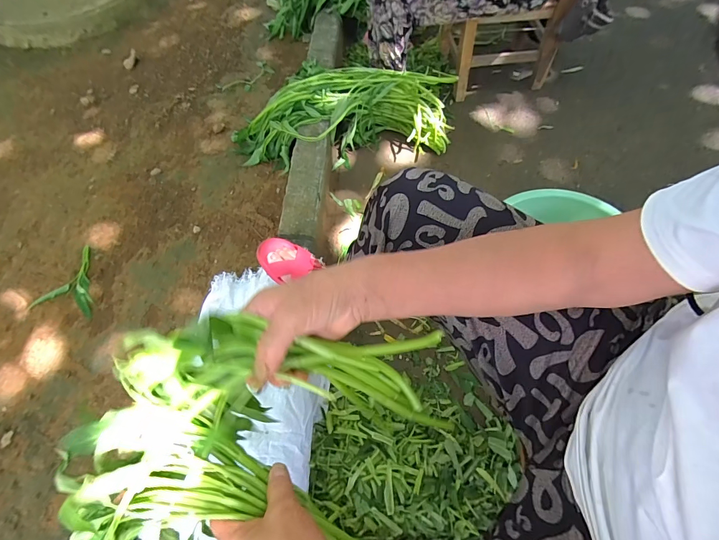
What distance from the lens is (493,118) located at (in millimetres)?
1174

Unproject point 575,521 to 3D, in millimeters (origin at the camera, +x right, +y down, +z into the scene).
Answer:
(188, 219, 314)

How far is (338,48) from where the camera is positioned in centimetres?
129.9

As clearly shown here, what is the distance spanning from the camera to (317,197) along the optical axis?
0.894 m

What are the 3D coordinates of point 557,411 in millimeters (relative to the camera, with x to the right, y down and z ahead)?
(200, 143, 364)

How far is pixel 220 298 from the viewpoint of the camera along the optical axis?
818 mm

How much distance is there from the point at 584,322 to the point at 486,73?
117.9cm

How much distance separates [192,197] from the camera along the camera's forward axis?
41.94 inches

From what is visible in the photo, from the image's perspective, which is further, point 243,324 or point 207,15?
point 207,15

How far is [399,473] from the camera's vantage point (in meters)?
0.637

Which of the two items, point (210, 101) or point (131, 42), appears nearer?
point (210, 101)

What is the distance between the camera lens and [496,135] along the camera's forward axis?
1.133 meters

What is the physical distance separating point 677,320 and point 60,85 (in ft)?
6.560

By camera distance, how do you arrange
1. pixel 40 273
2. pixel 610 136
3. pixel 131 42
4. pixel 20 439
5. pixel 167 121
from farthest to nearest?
pixel 131 42
pixel 167 121
pixel 610 136
pixel 40 273
pixel 20 439

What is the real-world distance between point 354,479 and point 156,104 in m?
1.419

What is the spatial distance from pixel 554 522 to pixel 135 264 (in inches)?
40.60

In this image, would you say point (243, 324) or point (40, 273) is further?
point (40, 273)

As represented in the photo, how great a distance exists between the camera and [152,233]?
1013mm

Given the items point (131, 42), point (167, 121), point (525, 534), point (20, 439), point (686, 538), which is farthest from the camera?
point (131, 42)

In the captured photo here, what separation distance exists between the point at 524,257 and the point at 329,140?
82.9 cm

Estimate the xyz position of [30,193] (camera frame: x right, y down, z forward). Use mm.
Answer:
(-1042, -242, 1144)

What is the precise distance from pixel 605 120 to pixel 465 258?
3.744ft

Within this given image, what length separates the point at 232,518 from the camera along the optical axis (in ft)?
0.986
